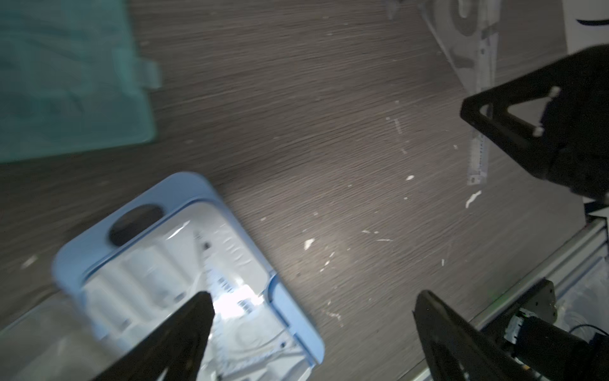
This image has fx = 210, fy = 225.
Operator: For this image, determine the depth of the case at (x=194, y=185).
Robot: 154 mm
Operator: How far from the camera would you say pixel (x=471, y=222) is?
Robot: 288 mm
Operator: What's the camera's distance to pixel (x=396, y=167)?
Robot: 240 mm
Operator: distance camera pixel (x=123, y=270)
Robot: 139 mm
